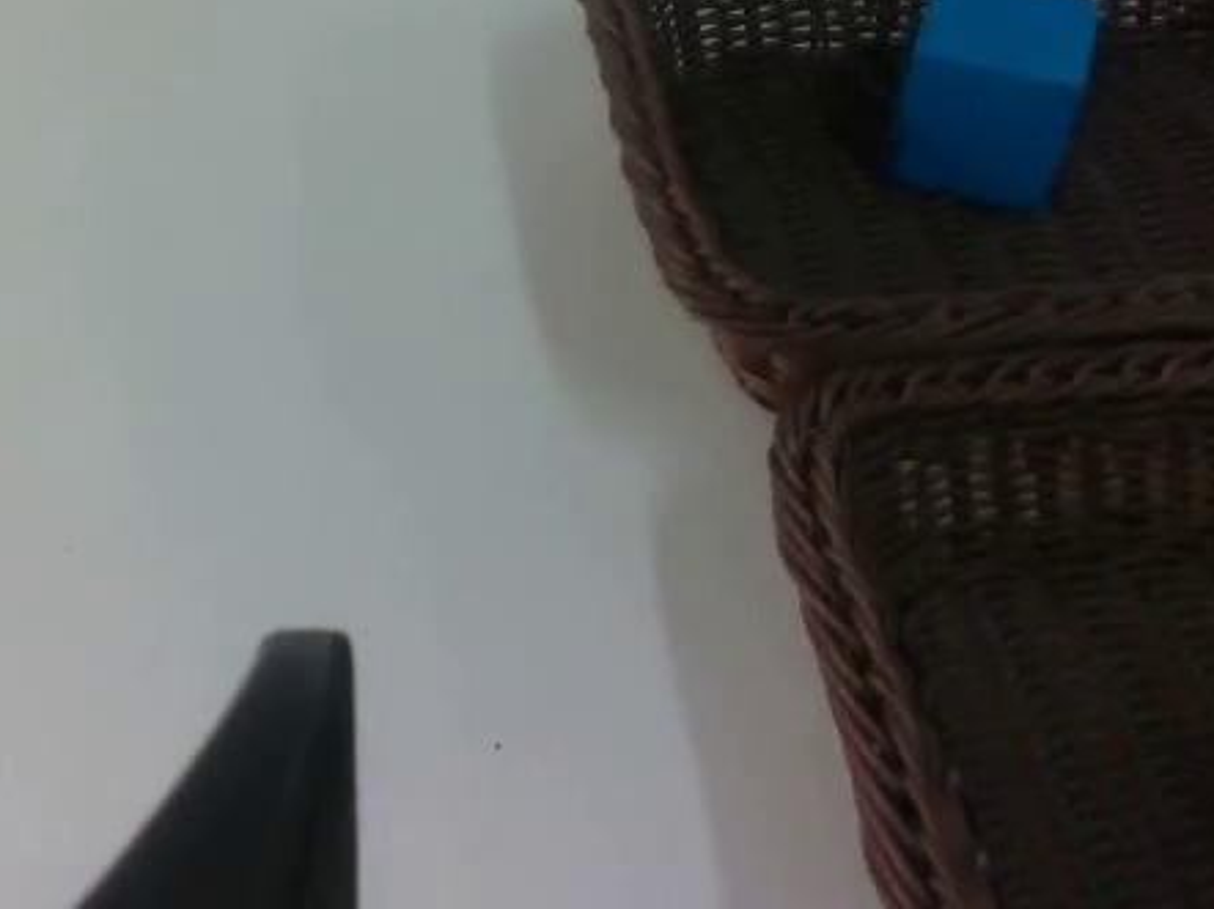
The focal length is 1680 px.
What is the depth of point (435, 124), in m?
0.584
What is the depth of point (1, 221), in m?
0.550
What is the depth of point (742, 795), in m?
0.422
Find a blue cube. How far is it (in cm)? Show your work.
Position in the image: (995, 86)
Opposite edges: (907, 69), (1080, 111)
Size in pixels = sqrt((1080 - 907)**2 + (111 - 69)**2) = 178 px
True size ~ 5.0 cm
Distance = focal length * true size / size in pixels = 1680 * 5.0 / 178 = 47.2 cm
